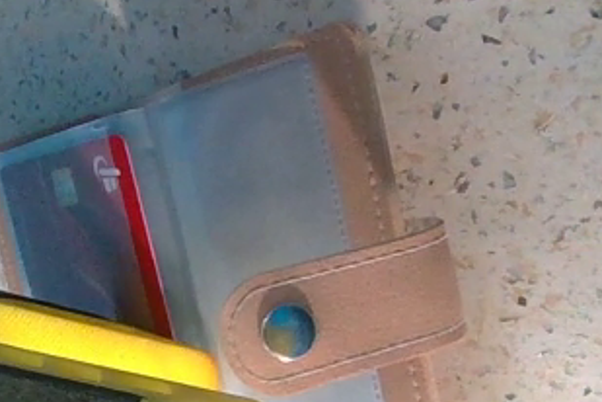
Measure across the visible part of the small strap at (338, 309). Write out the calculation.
Physical span ≈ 2.5 cm
Opposite edges: (323, 257), (358, 373)
Span in pixels = √((358 - 323)² + (373 - 257)²) = 121 px
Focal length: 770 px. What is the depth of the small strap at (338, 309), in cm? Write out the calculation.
Distance from the camera = focal length × physical span / span in pixels = 770 × 2.5 / 121 = 15.9 cm
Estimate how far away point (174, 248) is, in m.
0.201
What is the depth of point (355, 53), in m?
0.166
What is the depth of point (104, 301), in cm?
22.1
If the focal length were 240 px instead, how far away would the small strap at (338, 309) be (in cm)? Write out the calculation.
Distance from the camera = focal length × physical span / span in pixels = 240 × 2.5 / 121 = 5.0 cm
